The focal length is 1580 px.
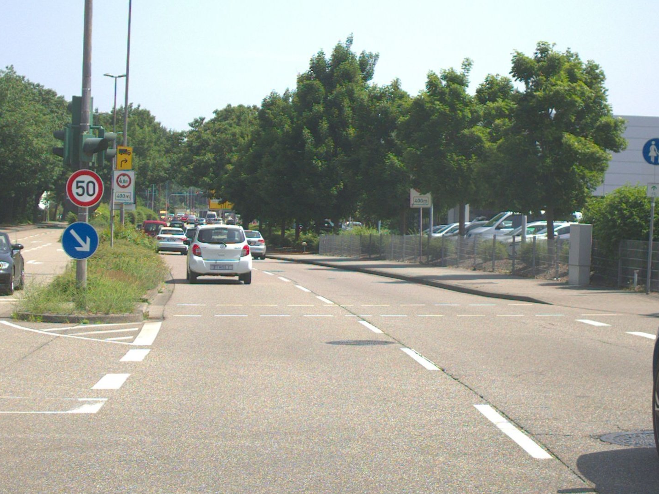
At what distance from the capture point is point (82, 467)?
377 inches

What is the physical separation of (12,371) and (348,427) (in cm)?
526

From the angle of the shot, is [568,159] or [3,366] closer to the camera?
[3,366]

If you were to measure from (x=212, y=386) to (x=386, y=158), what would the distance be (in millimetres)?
54510

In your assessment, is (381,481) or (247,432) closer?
(381,481)

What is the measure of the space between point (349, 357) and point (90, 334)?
4.61 meters

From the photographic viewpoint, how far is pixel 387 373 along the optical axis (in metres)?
15.7

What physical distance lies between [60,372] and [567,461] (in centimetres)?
709

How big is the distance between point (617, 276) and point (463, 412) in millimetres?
24756

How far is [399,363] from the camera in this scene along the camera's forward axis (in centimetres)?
1685

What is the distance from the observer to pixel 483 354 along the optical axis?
1776 centimetres

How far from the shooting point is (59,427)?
11.5 meters

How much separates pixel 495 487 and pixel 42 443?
3.29 m

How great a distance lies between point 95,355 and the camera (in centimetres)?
1759

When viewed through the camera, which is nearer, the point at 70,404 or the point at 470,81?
the point at 70,404

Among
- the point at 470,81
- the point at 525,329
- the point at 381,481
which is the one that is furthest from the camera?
the point at 470,81

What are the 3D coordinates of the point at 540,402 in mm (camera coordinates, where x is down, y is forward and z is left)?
(1287, 13134, -1753)

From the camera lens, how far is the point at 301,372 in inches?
618

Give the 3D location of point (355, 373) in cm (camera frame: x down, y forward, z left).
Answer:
(125, 1569, -26)

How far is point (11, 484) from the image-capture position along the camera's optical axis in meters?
8.93

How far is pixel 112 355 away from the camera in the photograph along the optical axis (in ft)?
57.9

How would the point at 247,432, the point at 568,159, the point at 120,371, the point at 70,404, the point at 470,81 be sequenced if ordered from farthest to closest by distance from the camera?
the point at 470,81 → the point at 568,159 → the point at 120,371 → the point at 70,404 → the point at 247,432

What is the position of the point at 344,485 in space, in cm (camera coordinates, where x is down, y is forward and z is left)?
(135, 897, -8)
